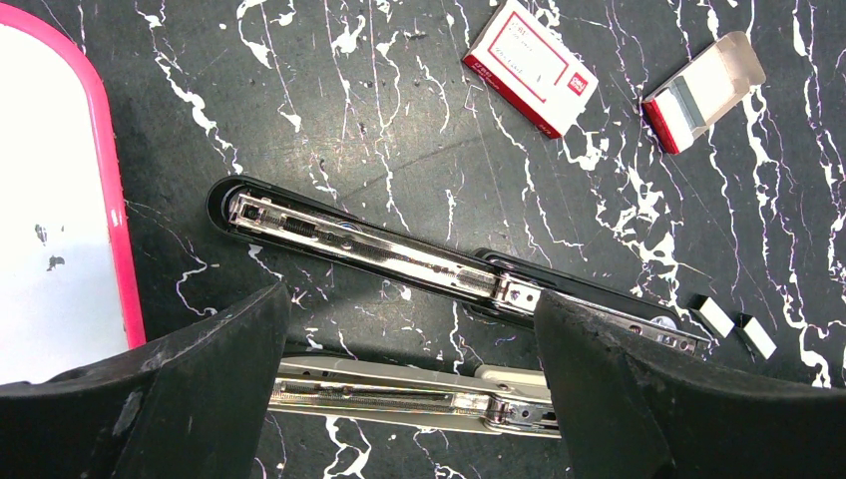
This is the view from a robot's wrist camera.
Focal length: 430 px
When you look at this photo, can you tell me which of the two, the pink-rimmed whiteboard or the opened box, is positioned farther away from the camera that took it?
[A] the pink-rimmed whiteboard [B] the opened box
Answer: [B] the opened box
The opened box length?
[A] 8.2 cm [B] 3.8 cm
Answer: [A] 8.2 cm
